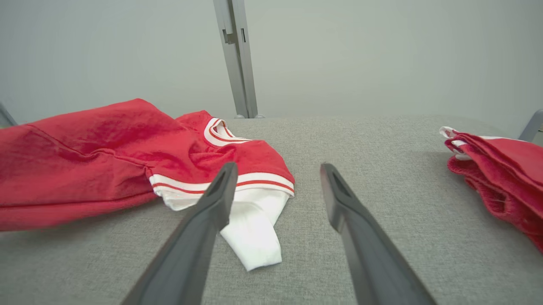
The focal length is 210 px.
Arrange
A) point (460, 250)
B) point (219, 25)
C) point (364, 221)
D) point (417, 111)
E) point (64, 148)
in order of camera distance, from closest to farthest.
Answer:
1. point (364, 221)
2. point (460, 250)
3. point (64, 148)
4. point (219, 25)
5. point (417, 111)

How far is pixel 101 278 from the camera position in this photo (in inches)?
6.92

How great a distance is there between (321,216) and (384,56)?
57.6 centimetres

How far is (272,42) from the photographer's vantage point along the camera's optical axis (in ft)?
1.954

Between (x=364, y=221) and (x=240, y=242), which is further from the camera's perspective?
(x=240, y=242)

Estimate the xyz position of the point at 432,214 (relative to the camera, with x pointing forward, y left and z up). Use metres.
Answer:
(0.201, -0.158, -0.061)

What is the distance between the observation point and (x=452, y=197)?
0.707ft

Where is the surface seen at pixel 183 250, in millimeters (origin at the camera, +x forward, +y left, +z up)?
(63, 27, -30)

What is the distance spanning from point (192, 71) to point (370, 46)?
53.4 cm

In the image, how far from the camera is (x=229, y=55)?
0.629m

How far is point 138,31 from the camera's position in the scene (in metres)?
0.609

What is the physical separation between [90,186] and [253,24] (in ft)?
1.812

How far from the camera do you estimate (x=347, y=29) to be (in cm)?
56.0

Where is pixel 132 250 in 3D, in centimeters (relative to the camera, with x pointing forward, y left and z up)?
(19.4, 13.0, -9.3)

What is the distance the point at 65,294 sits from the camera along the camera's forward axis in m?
0.168

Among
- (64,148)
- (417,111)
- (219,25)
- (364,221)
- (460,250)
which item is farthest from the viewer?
(417,111)

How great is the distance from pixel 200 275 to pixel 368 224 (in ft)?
0.188

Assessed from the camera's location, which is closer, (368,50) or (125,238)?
(125,238)

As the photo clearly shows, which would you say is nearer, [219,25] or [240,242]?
[240,242]

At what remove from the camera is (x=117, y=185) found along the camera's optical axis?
210mm

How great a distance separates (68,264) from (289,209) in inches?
8.55

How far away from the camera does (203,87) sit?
0.690 m

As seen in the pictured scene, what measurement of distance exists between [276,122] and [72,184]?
29.8 cm
